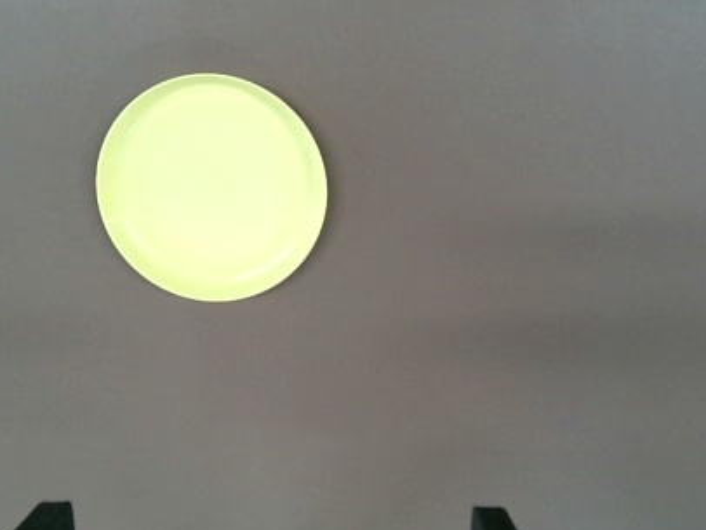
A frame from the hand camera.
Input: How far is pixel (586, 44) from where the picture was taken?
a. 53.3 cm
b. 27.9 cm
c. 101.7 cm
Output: a. 53.3 cm
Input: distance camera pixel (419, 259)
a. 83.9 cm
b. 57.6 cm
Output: b. 57.6 cm
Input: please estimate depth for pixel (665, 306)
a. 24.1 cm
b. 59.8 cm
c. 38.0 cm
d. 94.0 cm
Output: b. 59.8 cm
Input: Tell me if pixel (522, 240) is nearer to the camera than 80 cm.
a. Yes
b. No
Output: a. Yes
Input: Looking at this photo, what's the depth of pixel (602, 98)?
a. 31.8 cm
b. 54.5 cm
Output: b. 54.5 cm
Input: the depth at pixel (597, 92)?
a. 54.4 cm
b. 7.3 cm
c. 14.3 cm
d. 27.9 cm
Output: a. 54.4 cm
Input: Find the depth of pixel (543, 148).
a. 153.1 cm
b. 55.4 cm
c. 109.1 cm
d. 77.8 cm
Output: b. 55.4 cm
